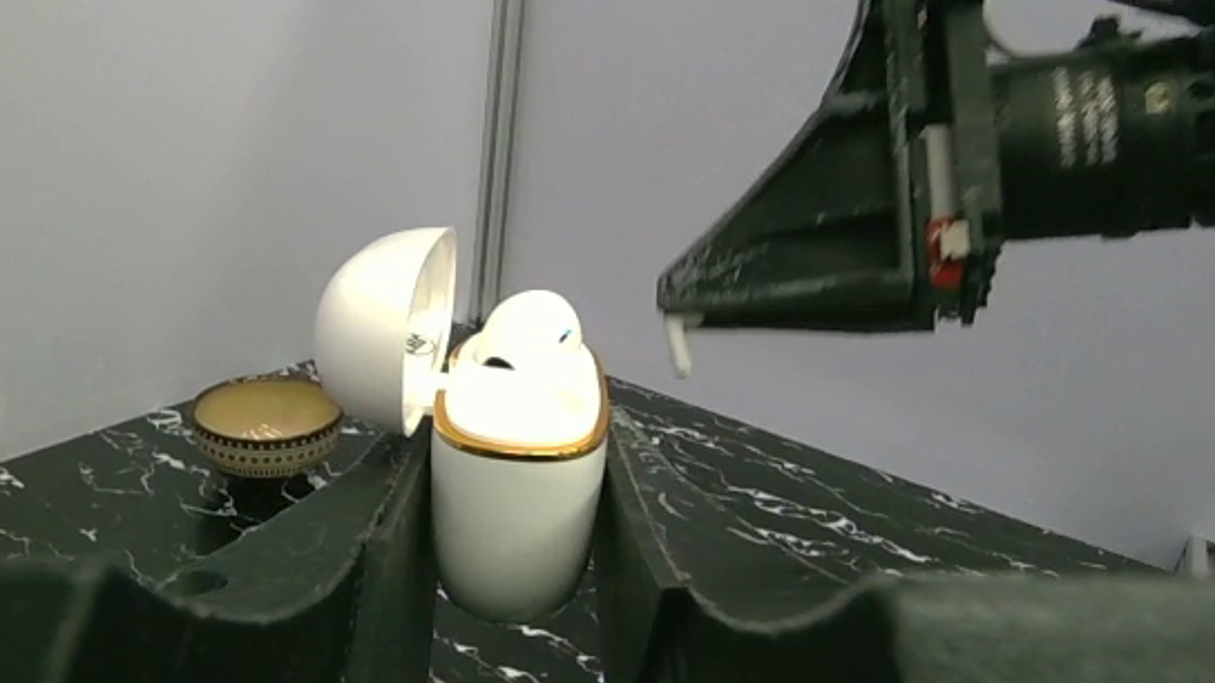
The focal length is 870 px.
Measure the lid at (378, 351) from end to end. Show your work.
Physical size: about 2.8 cm
Edges: (367, 421), (398, 233)
Apparent size = sqrt((398 - 367)^2 + (421 - 233)^2) = 191 px
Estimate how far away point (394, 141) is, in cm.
90.1
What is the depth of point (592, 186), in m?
0.963
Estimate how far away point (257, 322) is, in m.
0.822
